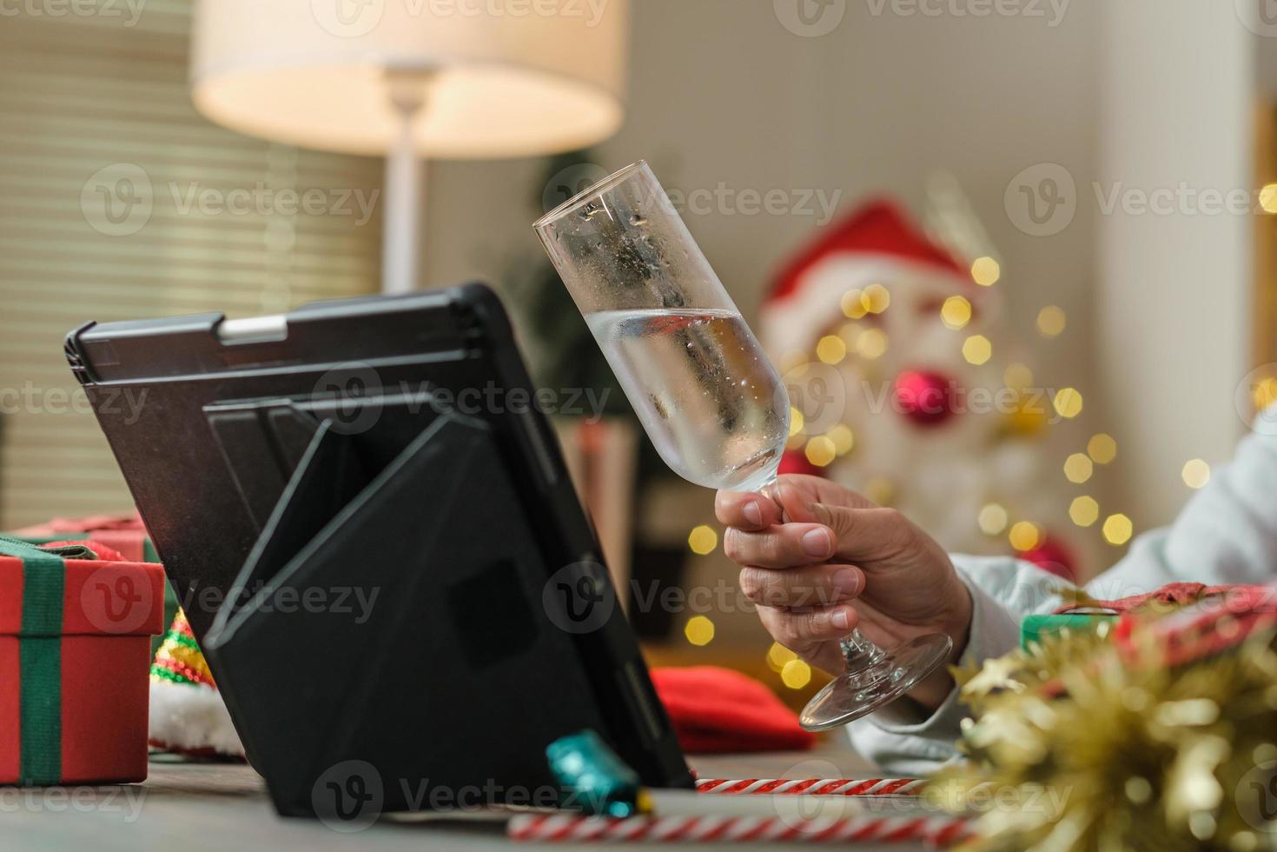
(1) What's the depth of the black tablet in this frame in centimeters? Roughly is fine.
Solution: approximately 71 centimeters
(2) check: width of the black tablet < 30 centimeters?
Solution: yes
(3) What is the longest measurement of the black tablet in centimeters? Roughly is fine.
Solution: approximately 24 centimeters
(4) distance from camera to the red decorative cloth @ (727, 712) in centimeters? Roughly is fine.
Solution: approximately 104 centimeters
(5) Which is closer to the camera if you compare the red santa hat @ (850, 269) and the red gift box @ (95, 530)?
Solution: the red gift box
